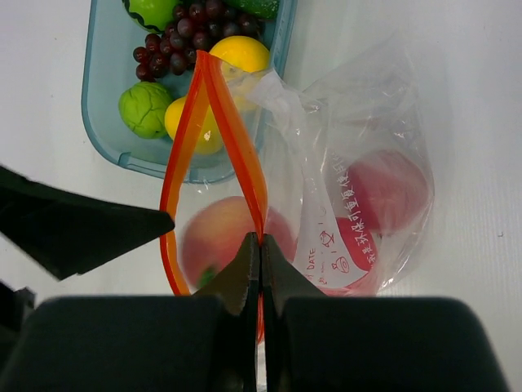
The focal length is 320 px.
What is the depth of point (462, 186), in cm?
31.8
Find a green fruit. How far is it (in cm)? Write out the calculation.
Pixel: (143, 104)
Endpoints: (138, 136), (149, 83)
Size in the image = √((149 - 138)² + (136 - 83)²) = 54 px
Actual size ≈ 6.5 cm
Distance from the camera = focal length × actual size / size in the image = 320 × 6.5 / 54 = 38.5 cm
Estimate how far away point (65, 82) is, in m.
0.516
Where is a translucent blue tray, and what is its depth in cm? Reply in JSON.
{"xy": [112, 37], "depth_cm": 39.5}
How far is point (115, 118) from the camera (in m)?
0.407
